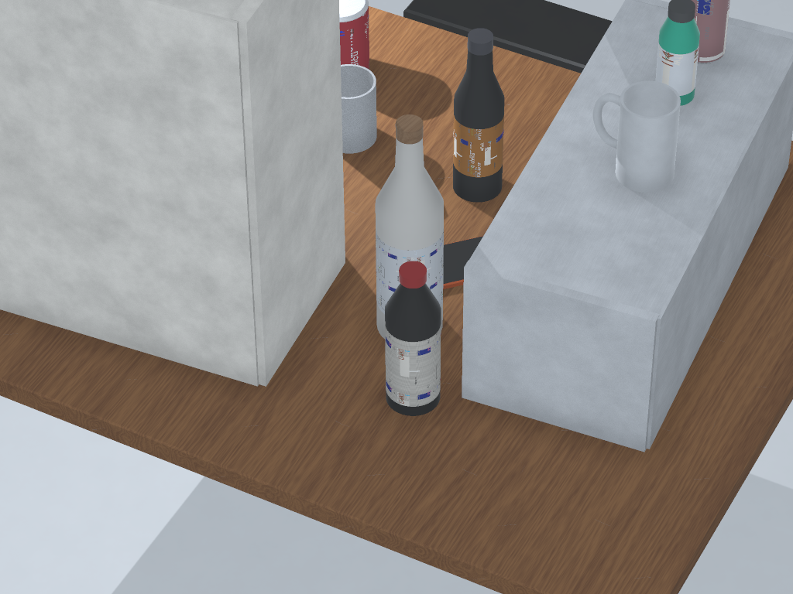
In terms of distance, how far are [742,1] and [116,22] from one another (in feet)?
8.204

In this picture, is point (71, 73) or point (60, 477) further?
point (60, 477)

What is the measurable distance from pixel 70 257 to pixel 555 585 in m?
0.667

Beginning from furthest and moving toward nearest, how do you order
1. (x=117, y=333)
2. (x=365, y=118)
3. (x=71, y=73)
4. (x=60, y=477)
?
(x=60, y=477), (x=365, y=118), (x=117, y=333), (x=71, y=73)

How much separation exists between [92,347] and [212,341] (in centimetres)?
15.7

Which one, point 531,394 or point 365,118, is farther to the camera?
point 365,118

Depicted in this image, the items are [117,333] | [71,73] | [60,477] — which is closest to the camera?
[71,73]

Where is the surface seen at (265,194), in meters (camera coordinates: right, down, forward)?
(-0.140, -0.109, 2.869)

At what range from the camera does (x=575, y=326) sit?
2879 mm

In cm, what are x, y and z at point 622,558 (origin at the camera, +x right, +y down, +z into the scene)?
(23.9, 27.7, 285.0)

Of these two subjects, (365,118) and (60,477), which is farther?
(60,477)

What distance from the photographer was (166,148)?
9.338ft

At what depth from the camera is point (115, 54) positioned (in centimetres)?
278.4

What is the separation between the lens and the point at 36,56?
283.3 cm

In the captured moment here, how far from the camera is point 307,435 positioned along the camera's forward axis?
9.788 feet

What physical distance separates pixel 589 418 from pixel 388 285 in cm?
27.4

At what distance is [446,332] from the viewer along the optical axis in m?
3.102

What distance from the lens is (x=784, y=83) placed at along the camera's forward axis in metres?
3.136

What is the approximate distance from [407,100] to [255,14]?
722 mm

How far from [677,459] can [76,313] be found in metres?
0.705

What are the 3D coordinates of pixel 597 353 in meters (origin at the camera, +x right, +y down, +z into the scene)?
(0.215, 0.060, 2.892)

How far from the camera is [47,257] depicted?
3.039 metres

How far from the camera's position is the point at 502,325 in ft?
9.588
